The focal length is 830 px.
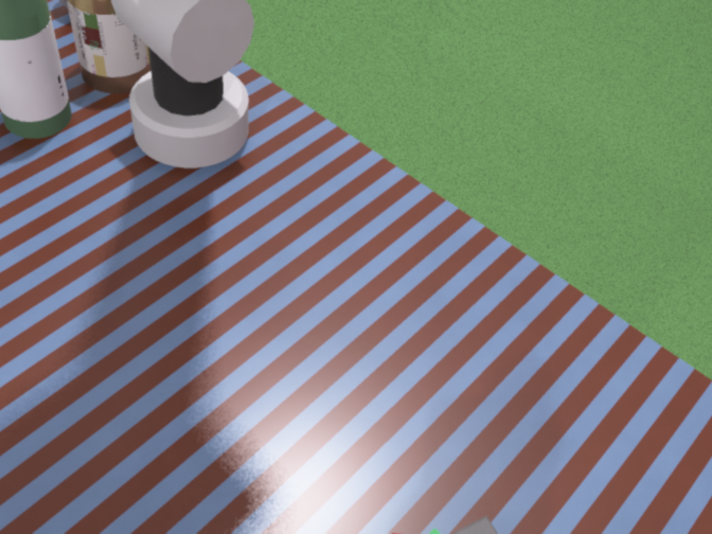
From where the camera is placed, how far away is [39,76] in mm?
533

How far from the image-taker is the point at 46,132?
56.6cm

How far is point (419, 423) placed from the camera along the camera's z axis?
453mm

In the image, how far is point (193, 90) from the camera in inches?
20.81

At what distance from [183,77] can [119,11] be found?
0.060 meters

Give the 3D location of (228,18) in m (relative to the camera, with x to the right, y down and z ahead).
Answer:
(-0.076, -0.148, 0.493)

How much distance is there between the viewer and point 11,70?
0.522 meters

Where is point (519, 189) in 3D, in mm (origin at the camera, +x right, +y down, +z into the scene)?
(318, -151, 1604)

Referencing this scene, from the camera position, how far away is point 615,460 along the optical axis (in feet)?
1.475

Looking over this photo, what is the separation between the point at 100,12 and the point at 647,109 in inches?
59.04

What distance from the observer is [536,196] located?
1595 millimetres

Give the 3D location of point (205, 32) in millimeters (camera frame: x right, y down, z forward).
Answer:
(-89, -138, 487)

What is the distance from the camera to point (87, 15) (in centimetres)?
55.4

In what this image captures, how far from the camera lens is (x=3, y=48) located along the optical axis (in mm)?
509

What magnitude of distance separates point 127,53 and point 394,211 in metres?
0.219
